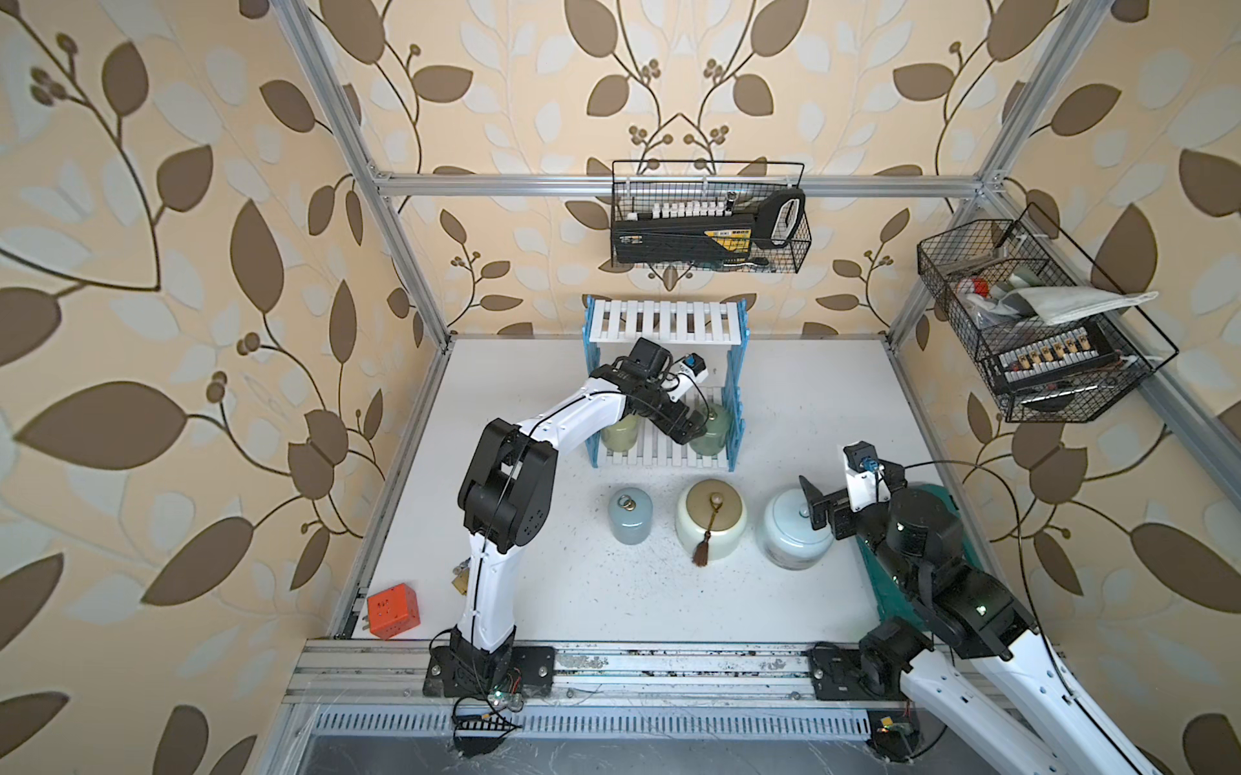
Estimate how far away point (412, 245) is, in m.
1.063
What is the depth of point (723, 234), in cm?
82.5
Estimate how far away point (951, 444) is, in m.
1.074
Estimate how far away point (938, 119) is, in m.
0.853
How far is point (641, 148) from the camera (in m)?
0.895
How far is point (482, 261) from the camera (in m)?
1.099
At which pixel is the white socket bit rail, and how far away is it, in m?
(660, 211), 0.845 m
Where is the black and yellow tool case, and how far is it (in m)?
(777, 224), 0.884 m
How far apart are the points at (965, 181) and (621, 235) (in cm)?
68.9
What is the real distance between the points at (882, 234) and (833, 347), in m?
0.299
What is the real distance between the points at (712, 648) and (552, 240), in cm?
85.6
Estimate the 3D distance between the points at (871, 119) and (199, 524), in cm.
118.9
